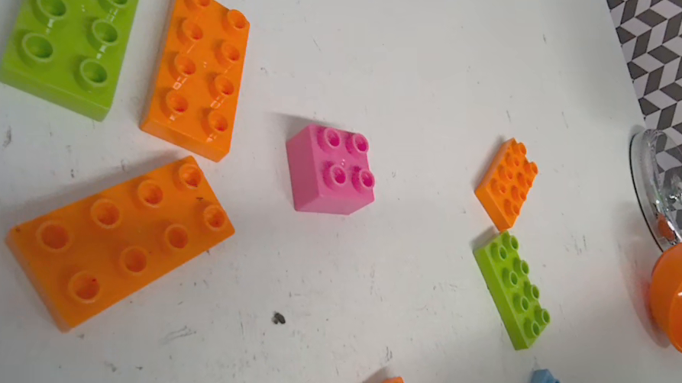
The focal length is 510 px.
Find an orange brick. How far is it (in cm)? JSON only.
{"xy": [98, 249], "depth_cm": 16.0}
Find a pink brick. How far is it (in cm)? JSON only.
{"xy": [331, 179], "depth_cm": 21.6}
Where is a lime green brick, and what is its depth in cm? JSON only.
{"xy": [77, 11], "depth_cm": 17.5}
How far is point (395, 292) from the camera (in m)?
0.258
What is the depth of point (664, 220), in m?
0.519
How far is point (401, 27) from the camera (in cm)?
32.4
